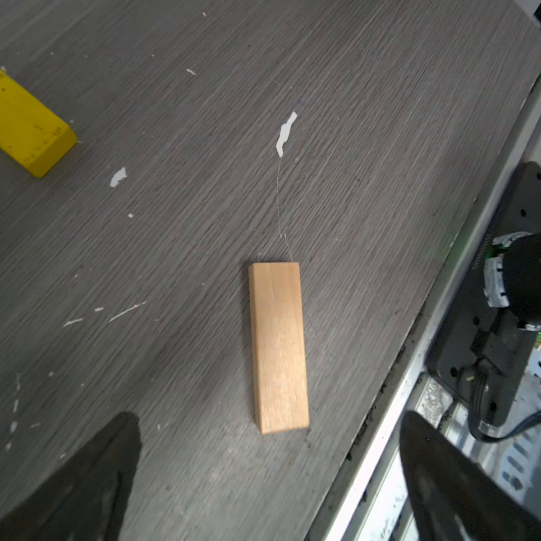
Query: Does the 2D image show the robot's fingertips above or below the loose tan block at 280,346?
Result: below
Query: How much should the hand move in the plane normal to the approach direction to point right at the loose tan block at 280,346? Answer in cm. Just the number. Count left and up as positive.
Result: -1.1, -3.4
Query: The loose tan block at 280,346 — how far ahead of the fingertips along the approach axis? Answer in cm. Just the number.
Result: 7.4
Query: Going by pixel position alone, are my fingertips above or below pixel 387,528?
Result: above
